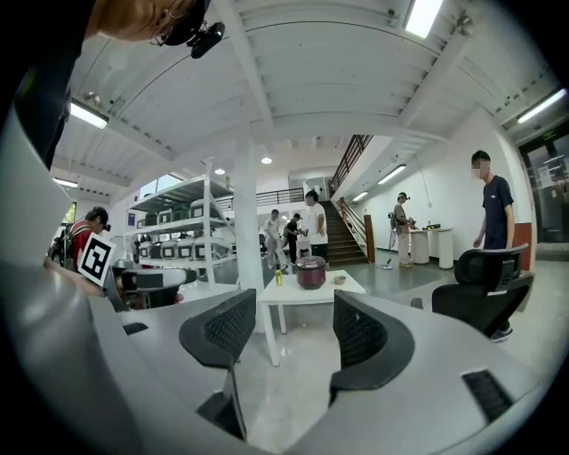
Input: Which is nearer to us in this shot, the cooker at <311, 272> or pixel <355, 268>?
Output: cooker at <311, 272>
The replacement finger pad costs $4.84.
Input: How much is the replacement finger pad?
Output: It costs $4.84.
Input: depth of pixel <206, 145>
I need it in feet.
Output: 5.7
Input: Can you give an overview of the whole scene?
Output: This is a large white room with ceiling lights, shelving on the left and a staircase at the back. Several people are standing around, and a white table in the middle holds a few items. Two dark gripper fingers reach in from the bottom of the view, and there is a black office chair on the right.
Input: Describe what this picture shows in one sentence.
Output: A wide-angle view from a gripper shows a bright indoor workspace with several people, shelves, a staircase and a small white table.
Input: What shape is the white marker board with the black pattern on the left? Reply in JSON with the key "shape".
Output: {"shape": "square"}
